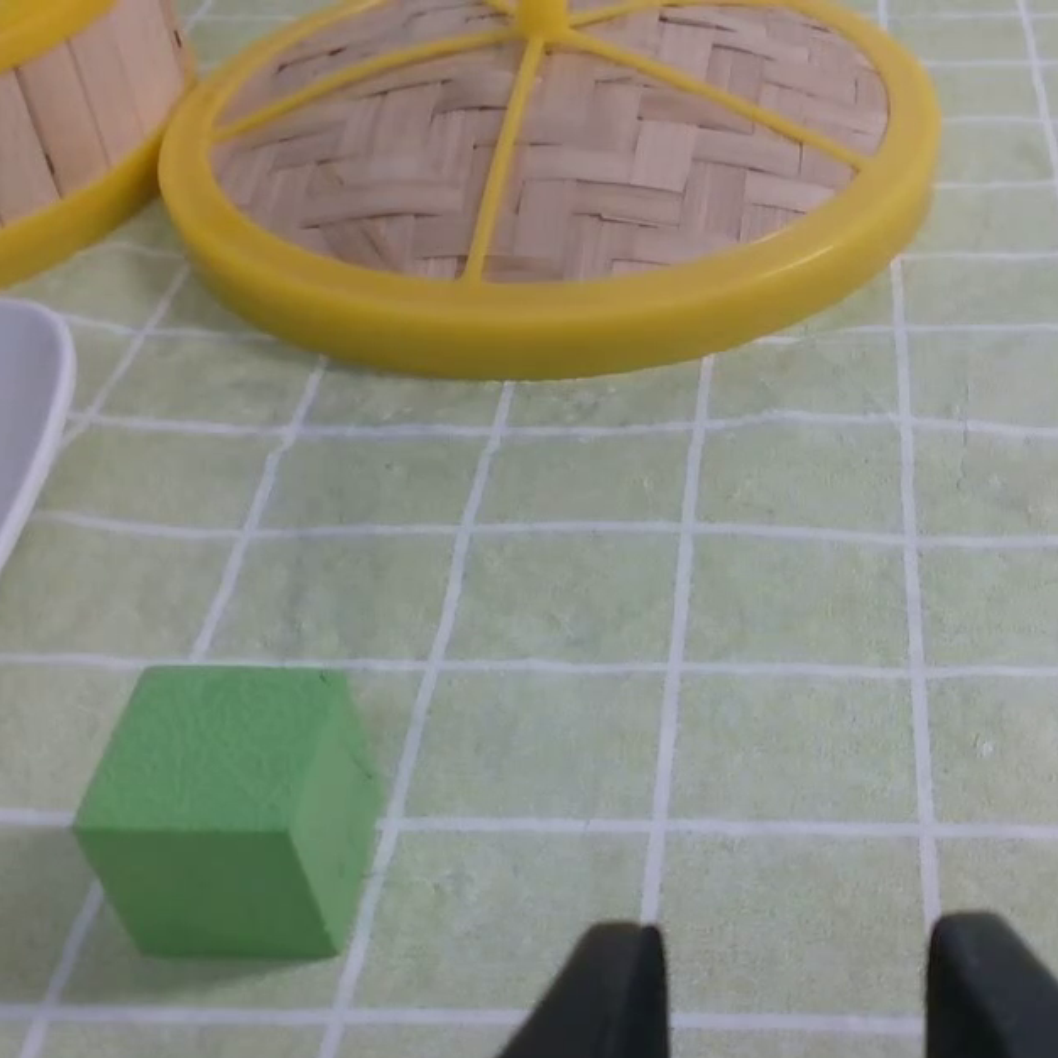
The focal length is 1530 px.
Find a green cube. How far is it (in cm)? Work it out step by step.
Pixel: (229, 813)
Endpoints: (80, 809), (377, 815)
Apparent size = √((377 − 80)² + (815 − 809)²) = 297 px
Real size ≈ 5.0 cm
Depth = focal length × real size / apparent size = 1530 × 5.0 / 297 = 25.8 cm
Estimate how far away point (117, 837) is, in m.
0.236
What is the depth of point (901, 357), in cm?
38.3
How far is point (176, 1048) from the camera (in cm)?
24.6
